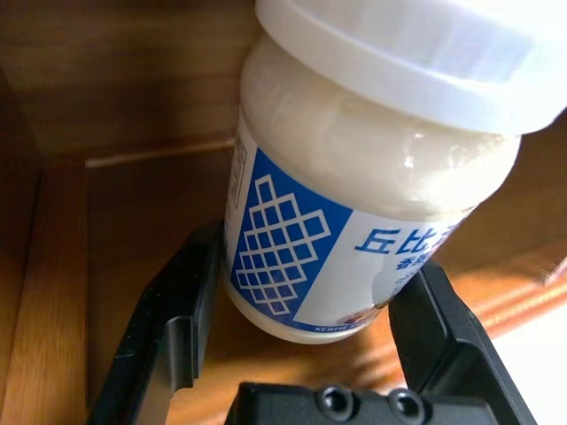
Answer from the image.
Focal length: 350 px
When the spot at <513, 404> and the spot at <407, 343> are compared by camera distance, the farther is the spot at <407, 343>.
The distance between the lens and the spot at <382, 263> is 71 mm.
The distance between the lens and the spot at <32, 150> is 161 mm.
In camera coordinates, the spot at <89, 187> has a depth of 169 mm.
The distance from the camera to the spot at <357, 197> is 60 mm.
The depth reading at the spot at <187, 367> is 78 mm.
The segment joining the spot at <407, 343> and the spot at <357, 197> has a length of 51 mm.
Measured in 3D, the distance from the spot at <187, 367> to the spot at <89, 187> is 126 mm.
